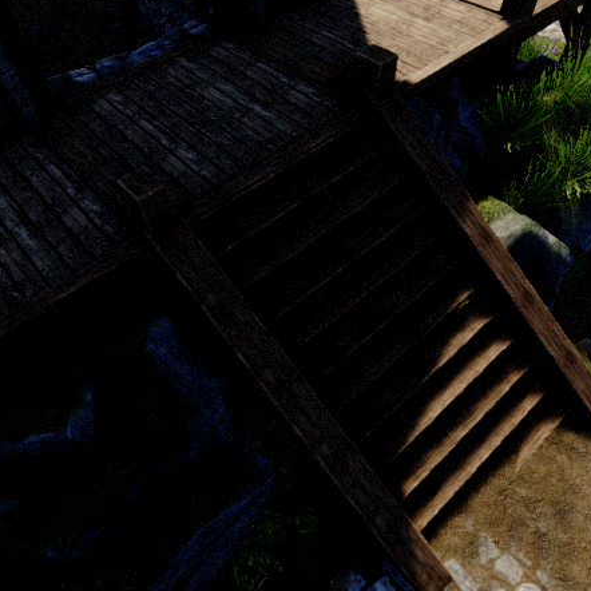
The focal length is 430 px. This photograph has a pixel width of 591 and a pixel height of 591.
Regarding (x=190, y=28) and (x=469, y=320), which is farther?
(x=190, y=28)

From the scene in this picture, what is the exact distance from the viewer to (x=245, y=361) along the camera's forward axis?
398 centimetres

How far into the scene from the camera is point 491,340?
512 cm

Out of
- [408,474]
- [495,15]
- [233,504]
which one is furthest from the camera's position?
[495,15]

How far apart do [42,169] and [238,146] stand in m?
2.21

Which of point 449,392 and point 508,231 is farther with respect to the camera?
point 508,231

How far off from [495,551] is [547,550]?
0.57 metres

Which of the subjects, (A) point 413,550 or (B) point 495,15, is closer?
(A) point 413,550

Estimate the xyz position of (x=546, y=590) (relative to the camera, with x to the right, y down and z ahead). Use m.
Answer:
(2.54, 2.99, 3.99)

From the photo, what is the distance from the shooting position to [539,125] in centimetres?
652

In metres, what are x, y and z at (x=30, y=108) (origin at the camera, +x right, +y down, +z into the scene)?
(-2.99, -2.05, 5.11)

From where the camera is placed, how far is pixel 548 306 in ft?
19.0

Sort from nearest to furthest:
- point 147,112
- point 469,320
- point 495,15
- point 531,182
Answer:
point 469,320 → point 147,112 → point 531,182 → point 495,15

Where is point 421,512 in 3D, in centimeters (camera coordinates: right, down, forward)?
(135, 234, 432)

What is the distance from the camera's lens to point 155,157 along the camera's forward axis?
5010 millimetres

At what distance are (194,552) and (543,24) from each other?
861 cm

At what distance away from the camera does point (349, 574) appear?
408cm

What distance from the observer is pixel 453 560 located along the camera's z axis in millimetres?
4131

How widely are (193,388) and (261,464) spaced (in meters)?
1.03

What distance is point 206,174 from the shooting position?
4781 millimetres

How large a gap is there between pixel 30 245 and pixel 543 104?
7.02 metres

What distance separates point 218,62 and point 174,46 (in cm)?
84

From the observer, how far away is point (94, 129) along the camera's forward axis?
17.7 ft
